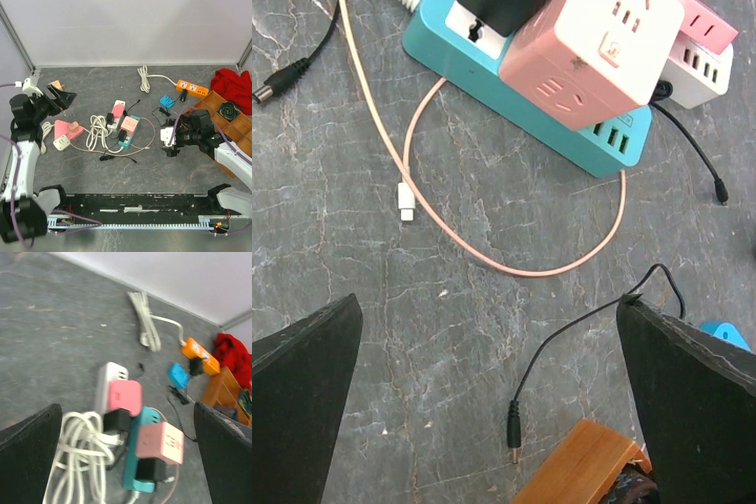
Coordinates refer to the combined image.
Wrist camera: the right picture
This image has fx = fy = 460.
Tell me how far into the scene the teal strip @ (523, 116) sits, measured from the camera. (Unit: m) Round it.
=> Roughly 0.27 m.
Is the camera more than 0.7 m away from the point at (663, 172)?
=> No
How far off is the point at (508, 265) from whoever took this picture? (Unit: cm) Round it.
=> 28 cm.
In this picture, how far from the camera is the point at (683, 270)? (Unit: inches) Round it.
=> Roughly 14 in from the viewpoint.
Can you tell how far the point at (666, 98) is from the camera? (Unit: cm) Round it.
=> It's 34 cm away.
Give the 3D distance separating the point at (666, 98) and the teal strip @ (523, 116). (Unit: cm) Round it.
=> About 13 cm.
